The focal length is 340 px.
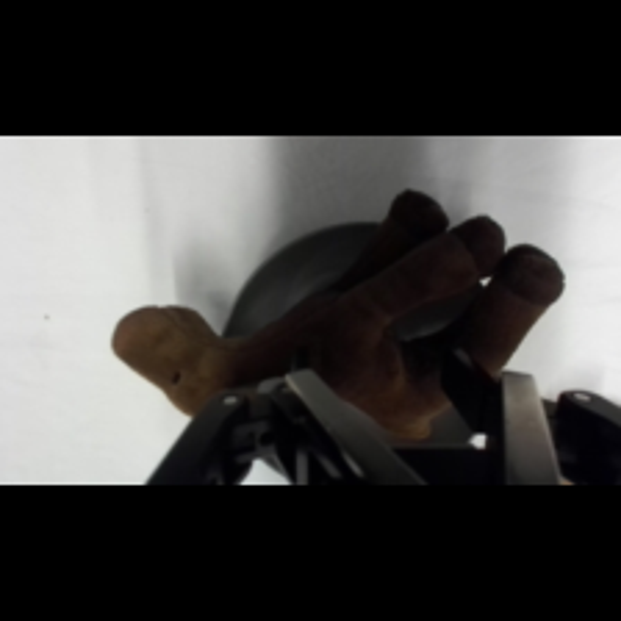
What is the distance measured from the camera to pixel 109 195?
0.245 m

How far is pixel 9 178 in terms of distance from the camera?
242 millimetres

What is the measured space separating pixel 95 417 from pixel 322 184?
0.847 ft

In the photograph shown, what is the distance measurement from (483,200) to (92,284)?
0.302 metres

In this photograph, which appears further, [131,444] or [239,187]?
[131,444]

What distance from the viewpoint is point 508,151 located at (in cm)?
24.6

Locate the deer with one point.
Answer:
(364, 334)

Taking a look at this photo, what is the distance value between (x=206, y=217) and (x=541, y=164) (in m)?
0.252

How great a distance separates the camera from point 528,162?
248 mm

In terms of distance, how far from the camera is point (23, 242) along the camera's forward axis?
249 mm

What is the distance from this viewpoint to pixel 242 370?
0.462ft

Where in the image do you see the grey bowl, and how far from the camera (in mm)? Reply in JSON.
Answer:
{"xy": [298, 270], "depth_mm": 225}

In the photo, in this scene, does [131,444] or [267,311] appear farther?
[131,444]

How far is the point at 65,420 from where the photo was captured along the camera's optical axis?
0.272m

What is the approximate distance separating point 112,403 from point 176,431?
0.182ft

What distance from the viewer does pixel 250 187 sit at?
24.6 cm

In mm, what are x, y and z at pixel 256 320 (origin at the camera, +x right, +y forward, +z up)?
(-38, 230, -4)

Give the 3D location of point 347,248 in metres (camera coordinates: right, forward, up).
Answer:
(0.024, 0.221, 0.044)
